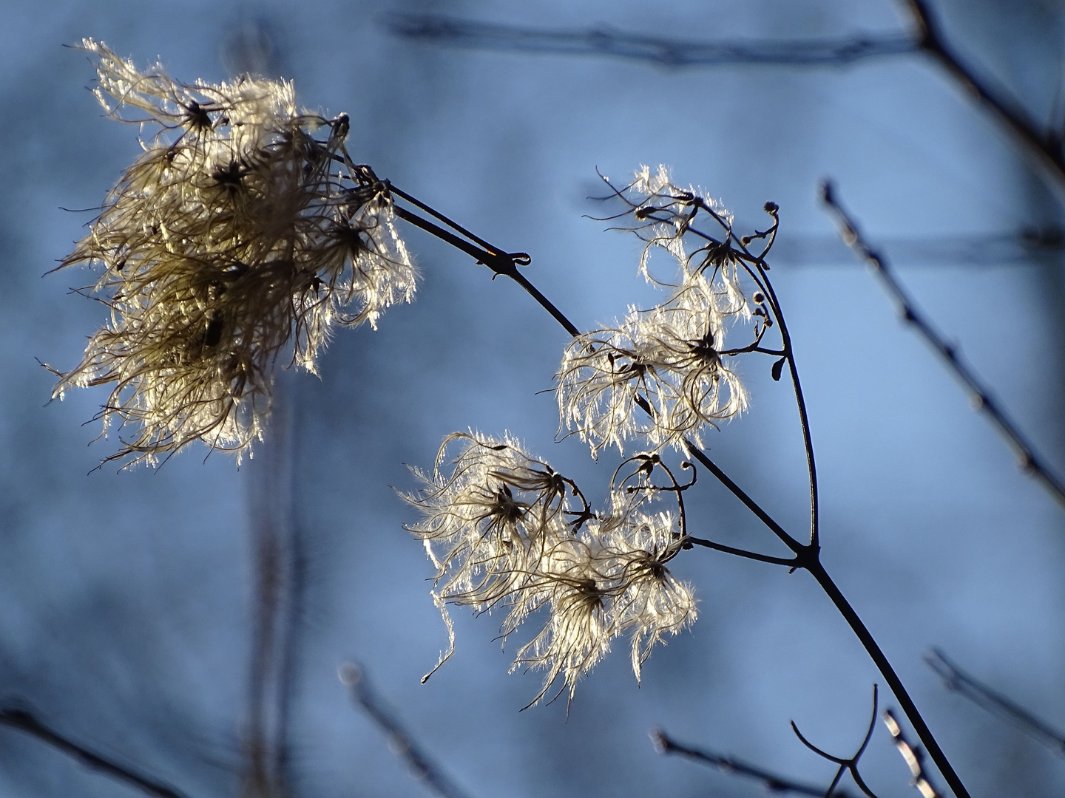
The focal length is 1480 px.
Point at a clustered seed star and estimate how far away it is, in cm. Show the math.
Location: (224, 256)
Edges: (173, 451), (271, 81)
Apparent span = √((271 − 173)² + (451 − 81)²) = 383 px
Real span ≈ 8.5 cm
Depth = focal length × real span / apparent span = 1480 × 8.5 / 383 = 32.8 cm
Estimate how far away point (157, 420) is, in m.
0.336
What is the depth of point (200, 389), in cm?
33.3
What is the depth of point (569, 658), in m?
0.348
